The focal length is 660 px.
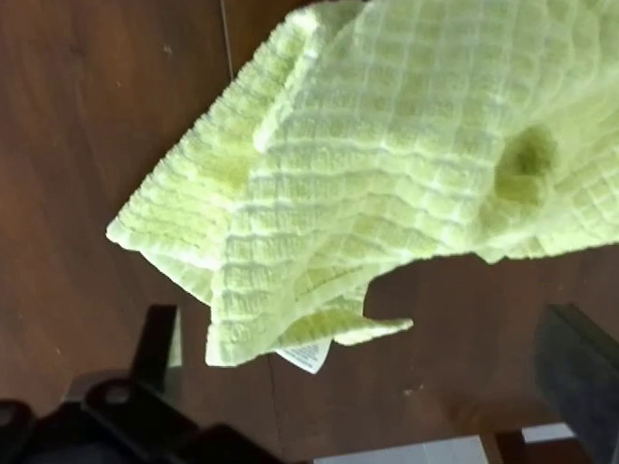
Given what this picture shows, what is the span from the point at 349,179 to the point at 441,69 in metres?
0.044

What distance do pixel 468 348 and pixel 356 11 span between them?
264 millimetres

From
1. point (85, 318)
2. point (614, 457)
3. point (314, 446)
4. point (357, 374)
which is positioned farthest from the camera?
point (314, 446)

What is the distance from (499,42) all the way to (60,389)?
0.347 m

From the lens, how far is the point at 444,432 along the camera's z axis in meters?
0.528

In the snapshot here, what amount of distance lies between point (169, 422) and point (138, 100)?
0.715ft

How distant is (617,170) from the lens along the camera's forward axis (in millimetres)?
315

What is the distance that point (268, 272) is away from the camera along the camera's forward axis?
233 mm

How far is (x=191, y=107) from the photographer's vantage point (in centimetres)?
30.1

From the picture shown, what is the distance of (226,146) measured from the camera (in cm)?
30.3

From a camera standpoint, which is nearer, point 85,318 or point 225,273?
point 225,273

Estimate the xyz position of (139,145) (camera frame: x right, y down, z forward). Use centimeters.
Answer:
(-8.1, -4.1, 31.0)

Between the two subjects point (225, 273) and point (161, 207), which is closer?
point (225, 273)

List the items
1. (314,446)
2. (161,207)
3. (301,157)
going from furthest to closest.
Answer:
(314,446) > (161,207) > (301,157)

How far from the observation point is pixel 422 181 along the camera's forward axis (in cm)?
21.9

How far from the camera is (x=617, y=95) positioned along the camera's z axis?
26.1 centimetres

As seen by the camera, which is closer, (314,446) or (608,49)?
(608,49)

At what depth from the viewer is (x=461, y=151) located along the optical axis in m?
0.211

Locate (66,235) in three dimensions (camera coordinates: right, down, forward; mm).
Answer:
(-128, 2, 338)

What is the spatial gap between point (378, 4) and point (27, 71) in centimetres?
15.2

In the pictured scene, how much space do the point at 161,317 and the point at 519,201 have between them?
0.537 ft

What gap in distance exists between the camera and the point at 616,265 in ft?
1.383

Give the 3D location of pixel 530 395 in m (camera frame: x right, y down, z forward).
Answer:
(0.162, 0.122, 0.510)
